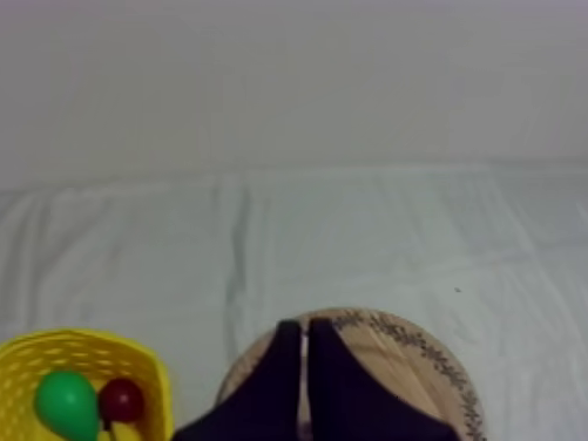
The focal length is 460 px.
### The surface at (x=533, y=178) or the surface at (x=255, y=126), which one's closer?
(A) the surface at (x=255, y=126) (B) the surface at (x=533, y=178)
A

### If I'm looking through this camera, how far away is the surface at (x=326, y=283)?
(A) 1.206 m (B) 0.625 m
B

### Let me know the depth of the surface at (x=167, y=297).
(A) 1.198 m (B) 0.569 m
B

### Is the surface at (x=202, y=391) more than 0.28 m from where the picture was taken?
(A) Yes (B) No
A

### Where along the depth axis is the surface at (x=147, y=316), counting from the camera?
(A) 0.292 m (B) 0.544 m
B

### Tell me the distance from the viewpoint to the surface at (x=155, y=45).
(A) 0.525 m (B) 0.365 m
A

